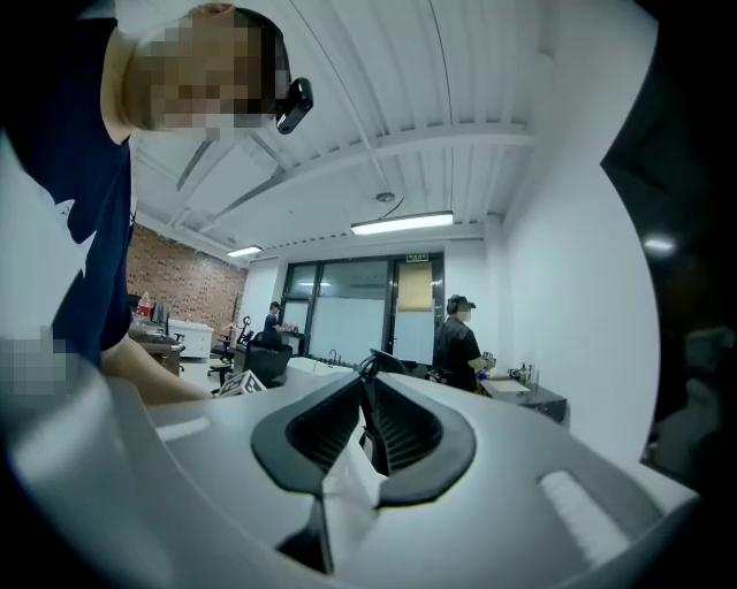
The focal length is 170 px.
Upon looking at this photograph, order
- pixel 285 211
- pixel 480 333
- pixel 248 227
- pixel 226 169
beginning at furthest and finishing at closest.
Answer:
pixel 248 227 > pixel 285 211 > pixel 480 333 > pixel 226 169

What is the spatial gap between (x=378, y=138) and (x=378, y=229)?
1.000m

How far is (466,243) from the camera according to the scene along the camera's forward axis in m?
2.435

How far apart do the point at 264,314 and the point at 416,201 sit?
374.8 cm

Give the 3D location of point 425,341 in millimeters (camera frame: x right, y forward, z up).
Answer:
(902, 2652, -863)

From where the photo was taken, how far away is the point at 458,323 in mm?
1417

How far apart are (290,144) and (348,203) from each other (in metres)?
1.074

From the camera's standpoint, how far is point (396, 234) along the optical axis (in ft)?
9.178

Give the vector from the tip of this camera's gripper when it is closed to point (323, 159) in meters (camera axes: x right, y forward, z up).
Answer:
(-0.457, 1.357, 1.335)

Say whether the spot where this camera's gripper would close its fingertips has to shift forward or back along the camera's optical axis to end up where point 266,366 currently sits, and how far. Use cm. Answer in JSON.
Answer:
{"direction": "forward", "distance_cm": 138.7}

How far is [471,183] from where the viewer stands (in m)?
1.666

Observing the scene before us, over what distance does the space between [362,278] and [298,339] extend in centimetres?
189.2

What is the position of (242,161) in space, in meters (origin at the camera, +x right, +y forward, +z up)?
(-1.192, 1.186, 1.184)

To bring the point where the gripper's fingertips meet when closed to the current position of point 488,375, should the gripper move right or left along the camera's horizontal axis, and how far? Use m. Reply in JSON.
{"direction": "right", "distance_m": 1.241}

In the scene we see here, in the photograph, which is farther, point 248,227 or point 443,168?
point 248,227

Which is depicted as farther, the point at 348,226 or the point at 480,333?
the point at 348,226

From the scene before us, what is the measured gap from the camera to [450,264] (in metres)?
2.466

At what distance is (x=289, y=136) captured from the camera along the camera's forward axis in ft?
4.100

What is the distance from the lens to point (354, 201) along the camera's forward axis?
2231 mm

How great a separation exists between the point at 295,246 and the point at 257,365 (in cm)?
279.3

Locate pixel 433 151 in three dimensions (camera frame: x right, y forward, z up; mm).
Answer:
(631, 1390, 1349)

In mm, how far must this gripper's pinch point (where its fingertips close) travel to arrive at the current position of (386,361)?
763

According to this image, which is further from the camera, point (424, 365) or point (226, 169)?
point (424, 365)

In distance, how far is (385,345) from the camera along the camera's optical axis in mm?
2801

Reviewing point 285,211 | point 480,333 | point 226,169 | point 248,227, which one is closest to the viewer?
point 226,169

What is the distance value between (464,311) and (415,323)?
4.544 ft

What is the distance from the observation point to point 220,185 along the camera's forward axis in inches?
56.21
